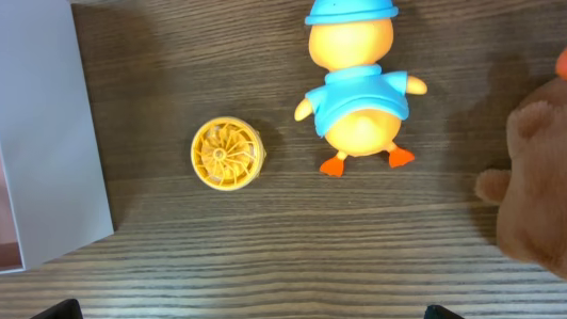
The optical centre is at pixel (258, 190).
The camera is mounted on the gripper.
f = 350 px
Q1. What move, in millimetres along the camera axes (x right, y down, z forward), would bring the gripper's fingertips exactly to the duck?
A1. 57, -83, 101

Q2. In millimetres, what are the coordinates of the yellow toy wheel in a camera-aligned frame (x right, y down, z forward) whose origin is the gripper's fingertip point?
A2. -22, -60, 145

